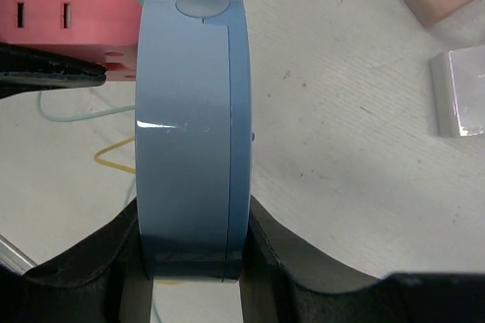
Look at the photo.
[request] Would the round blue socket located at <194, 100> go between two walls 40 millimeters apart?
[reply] yes
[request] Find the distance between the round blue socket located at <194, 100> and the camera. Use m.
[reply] The depth is 0.091 meters.
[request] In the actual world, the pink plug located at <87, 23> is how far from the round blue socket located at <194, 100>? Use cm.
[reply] I get 4.1 centimeters.
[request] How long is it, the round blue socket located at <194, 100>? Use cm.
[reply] around 7.1 centimeters
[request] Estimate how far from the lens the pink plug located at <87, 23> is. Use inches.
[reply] It's roughly 4.2 inches from the lens.
